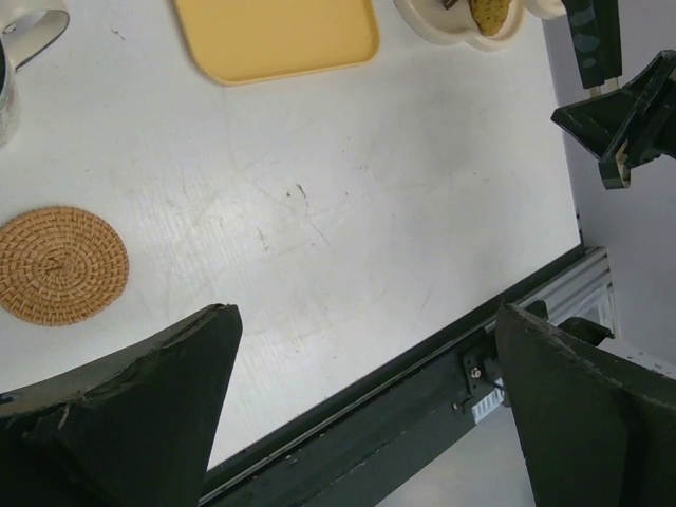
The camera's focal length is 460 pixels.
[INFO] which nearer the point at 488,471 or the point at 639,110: The point at 639,110.
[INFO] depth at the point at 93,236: 40 centimetres.
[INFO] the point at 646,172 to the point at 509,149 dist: 25 centimetres.
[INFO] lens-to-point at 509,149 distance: 67 centimetres.
